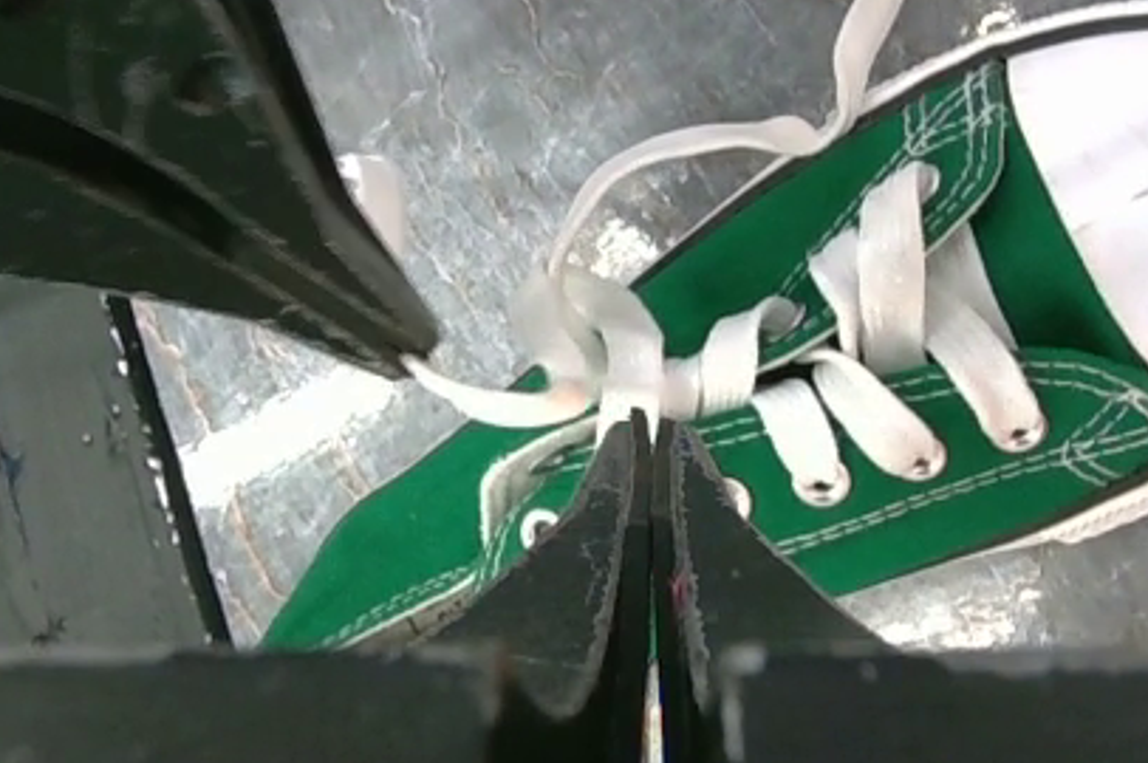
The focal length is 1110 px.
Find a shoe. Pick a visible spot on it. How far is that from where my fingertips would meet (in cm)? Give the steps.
Where the fingertips would meet: at (656, 454), depth ≈ 14.9 cm
Shoe: at (1061, 269), depth ≈ 18.3 cm
Ahead = object depth - fingertip depth = 18.3 - 14.9 = 3.4 cm
Right of the fingertips ≈ 6.7 cm
Down from the fingertips ≈ -2.6 cm
Straight-line distance = sqrt(ahead^2 + right^2 + down^2) = sqrt(3.4^2 + 6.7^2 + (-2.6)^2) = 8.0 cm
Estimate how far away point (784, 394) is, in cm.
18.9
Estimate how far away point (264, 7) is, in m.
0.173
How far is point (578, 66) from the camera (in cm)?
27.1
